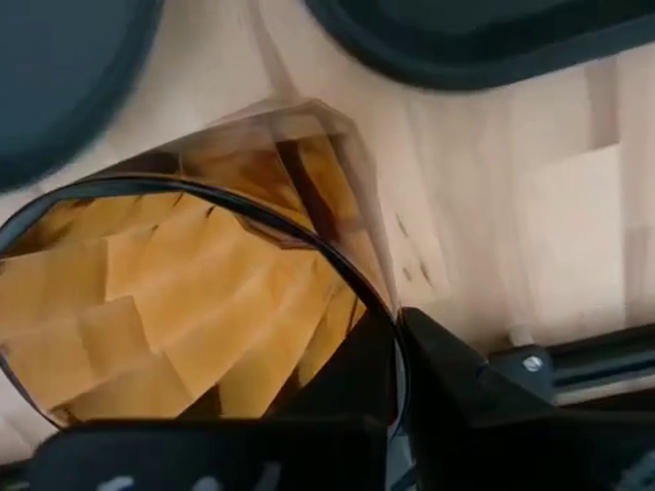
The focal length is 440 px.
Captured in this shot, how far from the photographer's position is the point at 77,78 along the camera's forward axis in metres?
0.193

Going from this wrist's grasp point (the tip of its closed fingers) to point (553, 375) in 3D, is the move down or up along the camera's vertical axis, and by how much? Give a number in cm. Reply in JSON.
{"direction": "down", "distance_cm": 5.7}

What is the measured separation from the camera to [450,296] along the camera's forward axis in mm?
244

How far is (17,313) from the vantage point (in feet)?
0.396

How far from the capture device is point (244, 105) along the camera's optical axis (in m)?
0.202

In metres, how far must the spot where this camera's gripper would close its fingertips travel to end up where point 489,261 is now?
0.142

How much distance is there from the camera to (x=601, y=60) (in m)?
0.180

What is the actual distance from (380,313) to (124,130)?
16.9cm

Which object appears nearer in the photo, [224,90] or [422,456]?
[422,456]

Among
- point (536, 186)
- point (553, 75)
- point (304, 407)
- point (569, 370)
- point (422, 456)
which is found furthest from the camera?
point (569, 370)

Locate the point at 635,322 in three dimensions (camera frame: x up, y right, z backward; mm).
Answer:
(-45, 180, -245)

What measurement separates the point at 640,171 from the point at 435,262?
10.7cm

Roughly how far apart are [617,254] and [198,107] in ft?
0.735

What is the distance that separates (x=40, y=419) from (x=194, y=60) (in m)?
0.274

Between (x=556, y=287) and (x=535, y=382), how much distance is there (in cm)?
5.4

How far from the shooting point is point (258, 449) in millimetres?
35

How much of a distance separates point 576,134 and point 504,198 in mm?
43

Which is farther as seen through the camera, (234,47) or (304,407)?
(234,47)

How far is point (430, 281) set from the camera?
0.788 feet

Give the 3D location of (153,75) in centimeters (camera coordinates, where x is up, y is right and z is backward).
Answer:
(7.5, -7.6, -19.8)

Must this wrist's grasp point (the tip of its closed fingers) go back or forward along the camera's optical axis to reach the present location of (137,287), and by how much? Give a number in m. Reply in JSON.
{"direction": "forward", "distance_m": 0.034}

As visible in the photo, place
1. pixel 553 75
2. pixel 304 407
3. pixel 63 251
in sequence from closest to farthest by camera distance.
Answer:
pixel 304 407 → pixel 63 251 → pixel 553 75

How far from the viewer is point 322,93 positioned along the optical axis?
196mm

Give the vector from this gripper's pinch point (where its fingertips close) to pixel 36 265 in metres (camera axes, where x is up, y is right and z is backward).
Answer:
(0.014, -0.095, -0.014)

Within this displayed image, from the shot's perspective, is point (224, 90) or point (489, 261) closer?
point (224, 90)

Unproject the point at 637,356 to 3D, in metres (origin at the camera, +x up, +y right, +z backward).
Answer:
(-0.065, 0.180, -0.244)

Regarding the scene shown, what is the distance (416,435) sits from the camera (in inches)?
3.32
